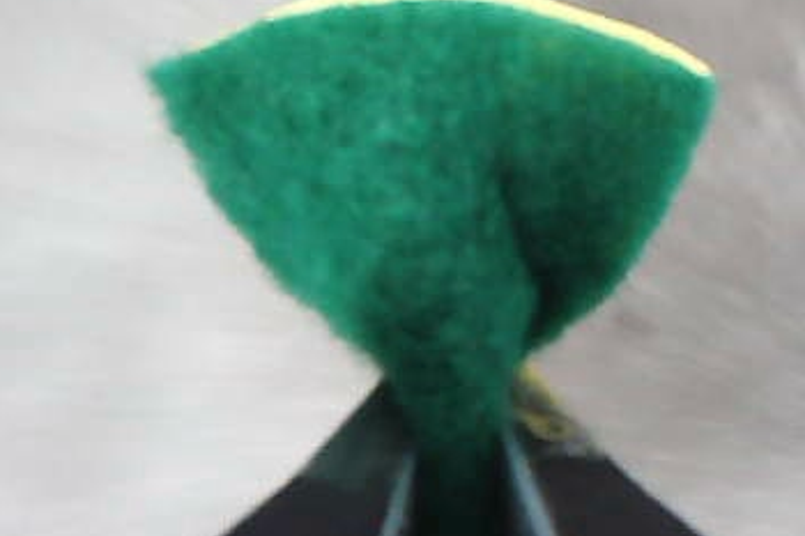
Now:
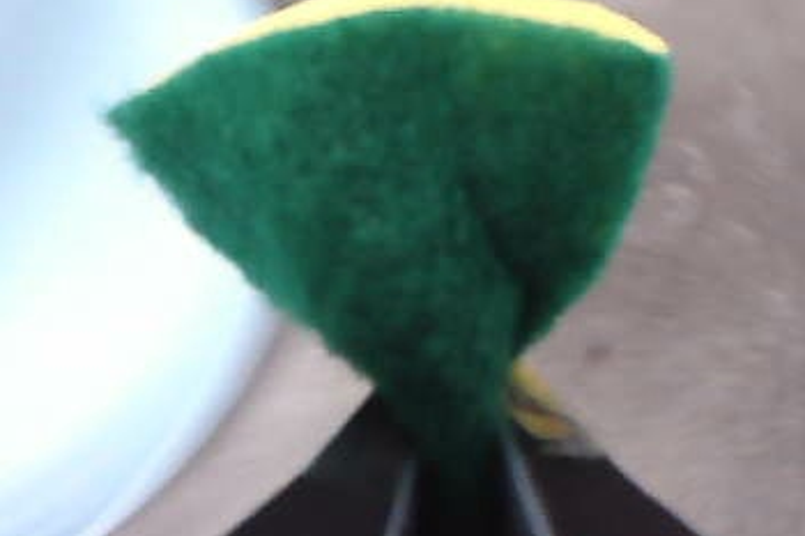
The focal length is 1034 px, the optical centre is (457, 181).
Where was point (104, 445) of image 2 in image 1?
[15, 375]
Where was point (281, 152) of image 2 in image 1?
moved
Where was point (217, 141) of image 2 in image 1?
moved
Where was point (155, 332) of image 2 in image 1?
[82, 241]
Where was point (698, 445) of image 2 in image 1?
[781, 465]
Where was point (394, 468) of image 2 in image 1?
on the gripper
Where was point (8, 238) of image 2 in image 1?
out of view
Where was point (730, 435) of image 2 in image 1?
out of view
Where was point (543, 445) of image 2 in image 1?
on the gripper
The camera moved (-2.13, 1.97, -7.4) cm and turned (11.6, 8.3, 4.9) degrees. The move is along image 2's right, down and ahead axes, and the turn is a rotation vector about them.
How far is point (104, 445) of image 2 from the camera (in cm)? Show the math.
Same point in image 1: (15, 375)
Lens distortion: small
With the camera's turn undone = (15, 375) rotated by (-11.6, -8.3, -4.9) degrees = (-183, 681)
Shift in x = -183 - 104 = -287 px
Pixels from centre = -183 - 457 = -640 px
Depth = (focal length * move right - pixels from centre * move ahead) / shift = (1034 * (-2.13) - (-640) * (-7.4)) / (-287) = (-2202.42 - 4736) / (-287) = -6938.42 / (-287) = 24.2 cm
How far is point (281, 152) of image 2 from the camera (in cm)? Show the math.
Same point in image 1: it moved, so can't triangulate
Estimated depth ≈ 10.2 cm
